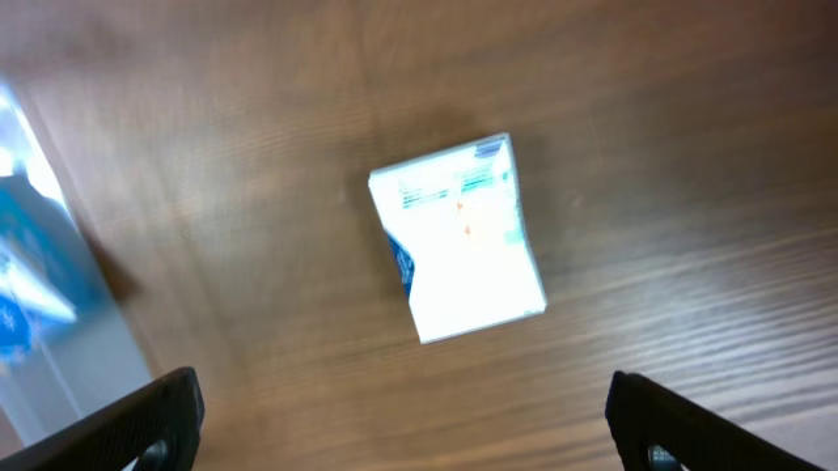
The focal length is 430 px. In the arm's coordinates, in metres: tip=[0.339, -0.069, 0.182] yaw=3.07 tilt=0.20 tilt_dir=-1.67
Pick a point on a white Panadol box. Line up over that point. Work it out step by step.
White Panadol box: at (447, 194)
Going straight down, the gripper lands at: (414, 232)
Gap right in the picture ≈ 0.017 m
Gap up in the picture ≈ 0.023 m
Picture right, in the arm's axes = (cos(yaw), sin(yaw)) = (cos(3.07), sin(3.07)) = (-0.997, 0.072)
Picture up, in the arm's axes = (-sin(yaw), cos(yaw)) = (-0.072, -0.997)
Move = gap right × picture right + gap up × picture up = 0.017 × (-0.997, 0.072) + 0.023 × (-0.072, -0.997) = (-0.019, -0.022) m
Goal = tip + move = (0.339, -0.069) + (-0.019, -0.022) = (0.320, -0.091) m
Distance to move = √((-0.019)² + (-0.022)²) = 0.029 m
Lined up to begin with (within 0.02 m)? 0.029 ≥ 0.02, so no
